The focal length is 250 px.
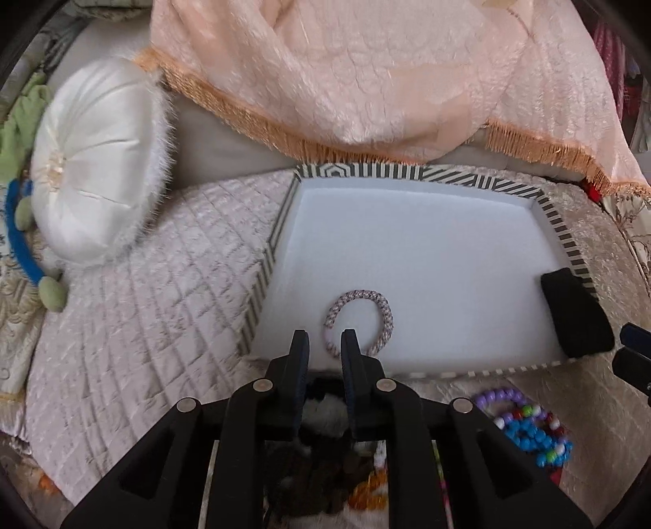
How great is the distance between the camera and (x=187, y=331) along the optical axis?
0.699ft

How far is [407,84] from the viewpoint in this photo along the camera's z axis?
0.782 feet

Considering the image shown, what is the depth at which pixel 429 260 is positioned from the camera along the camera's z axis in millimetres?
225

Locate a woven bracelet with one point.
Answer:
[385,313]

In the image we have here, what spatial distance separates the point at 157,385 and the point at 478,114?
483mm

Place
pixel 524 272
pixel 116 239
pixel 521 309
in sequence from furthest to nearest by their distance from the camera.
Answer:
pixel 116 239, pixel 524 272, pixel 521 309

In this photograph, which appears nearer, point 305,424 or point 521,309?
point 305,424

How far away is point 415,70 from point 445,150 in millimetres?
125

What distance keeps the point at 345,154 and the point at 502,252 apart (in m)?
0.239

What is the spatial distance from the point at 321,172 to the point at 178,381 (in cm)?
27.2

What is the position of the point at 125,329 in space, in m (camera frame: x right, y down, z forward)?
(-0.234, 0.066, 0.217)

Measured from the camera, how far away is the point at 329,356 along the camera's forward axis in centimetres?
18.4

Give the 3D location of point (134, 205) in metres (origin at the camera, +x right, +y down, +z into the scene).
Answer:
(-0.260, -0.092, 0.257)

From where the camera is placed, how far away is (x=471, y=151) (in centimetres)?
30.4

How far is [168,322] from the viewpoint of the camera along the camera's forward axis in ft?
0.721

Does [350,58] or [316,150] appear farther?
[316,150]

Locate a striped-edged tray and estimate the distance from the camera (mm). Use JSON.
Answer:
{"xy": [281, 240], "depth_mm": 236}

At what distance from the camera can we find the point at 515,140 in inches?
10.21

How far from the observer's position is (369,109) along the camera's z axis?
0.861ft
